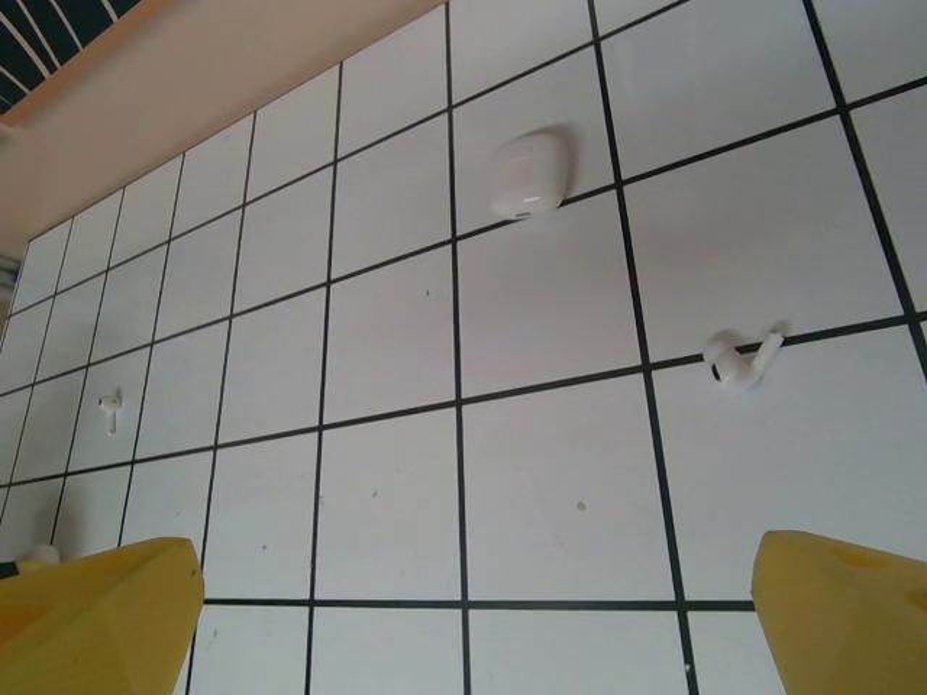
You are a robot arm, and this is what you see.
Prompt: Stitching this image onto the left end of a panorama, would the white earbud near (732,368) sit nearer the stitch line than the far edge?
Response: yes

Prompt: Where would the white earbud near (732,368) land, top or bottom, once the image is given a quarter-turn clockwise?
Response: bottom

